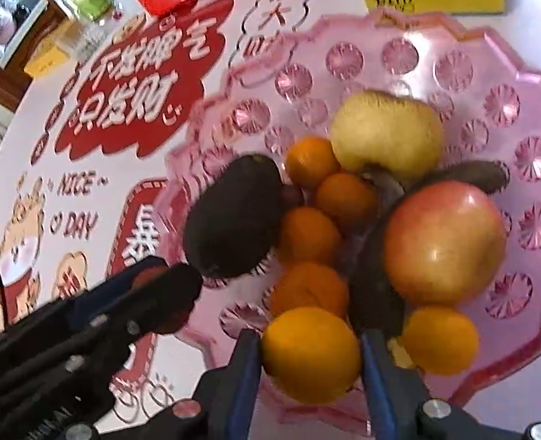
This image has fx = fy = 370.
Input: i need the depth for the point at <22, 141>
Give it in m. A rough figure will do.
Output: approx. 0.63 meters
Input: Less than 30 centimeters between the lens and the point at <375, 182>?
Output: yes
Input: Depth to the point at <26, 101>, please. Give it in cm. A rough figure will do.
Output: approx. 72 centimeters
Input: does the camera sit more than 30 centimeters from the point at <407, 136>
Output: no
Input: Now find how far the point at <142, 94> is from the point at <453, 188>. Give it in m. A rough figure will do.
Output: approx. 0.42 meters
